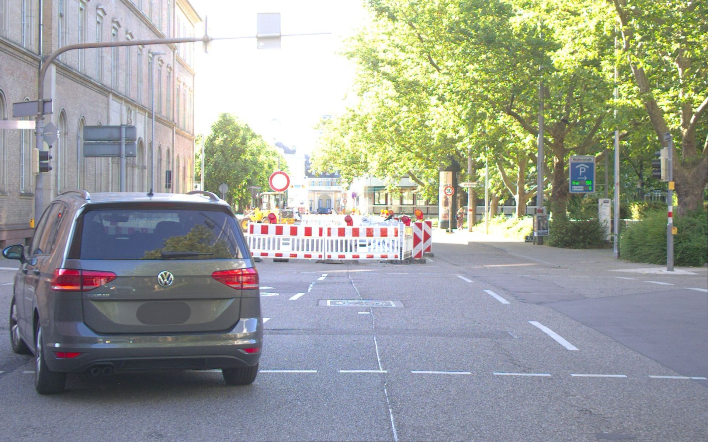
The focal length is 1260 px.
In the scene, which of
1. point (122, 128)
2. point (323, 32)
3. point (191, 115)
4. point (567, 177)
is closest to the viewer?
point (323, 32)

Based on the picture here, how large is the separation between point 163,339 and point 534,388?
329cm

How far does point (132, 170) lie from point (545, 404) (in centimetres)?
4374

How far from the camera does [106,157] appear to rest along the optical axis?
46.7 metres

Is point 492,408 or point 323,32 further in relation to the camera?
point 323,32

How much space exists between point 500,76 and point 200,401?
132 ft

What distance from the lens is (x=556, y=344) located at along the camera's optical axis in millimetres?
13860

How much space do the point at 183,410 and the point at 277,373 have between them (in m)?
1.97

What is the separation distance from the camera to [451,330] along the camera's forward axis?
15084 millimetres

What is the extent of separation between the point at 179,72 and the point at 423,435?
60677mm

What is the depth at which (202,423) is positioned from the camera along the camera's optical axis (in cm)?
875

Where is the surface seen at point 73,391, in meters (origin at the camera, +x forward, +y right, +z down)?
(9.50, -2.09, 1.31)

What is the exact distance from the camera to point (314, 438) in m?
8.24

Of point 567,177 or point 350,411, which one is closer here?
point 350,411

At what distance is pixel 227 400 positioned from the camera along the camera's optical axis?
972cm

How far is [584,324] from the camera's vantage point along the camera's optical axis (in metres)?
16.4

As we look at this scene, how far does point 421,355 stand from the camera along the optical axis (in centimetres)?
1262

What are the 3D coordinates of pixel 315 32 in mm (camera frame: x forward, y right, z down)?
(30179, -877, -4377)

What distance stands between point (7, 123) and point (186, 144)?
127 feet

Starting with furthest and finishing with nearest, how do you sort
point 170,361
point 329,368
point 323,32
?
point 323,32 → point 329,368 → point 170,361

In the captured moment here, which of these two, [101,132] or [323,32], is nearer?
[323,32]

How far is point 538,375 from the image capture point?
11.5m

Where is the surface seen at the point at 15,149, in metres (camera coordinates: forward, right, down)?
(35.19, -9.37, -1.86)
